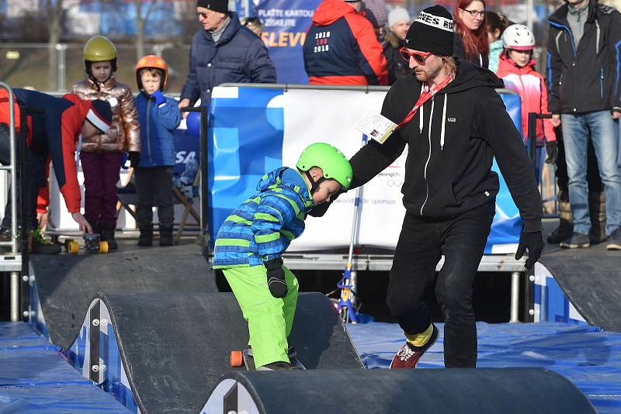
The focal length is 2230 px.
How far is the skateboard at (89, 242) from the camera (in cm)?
1918.7
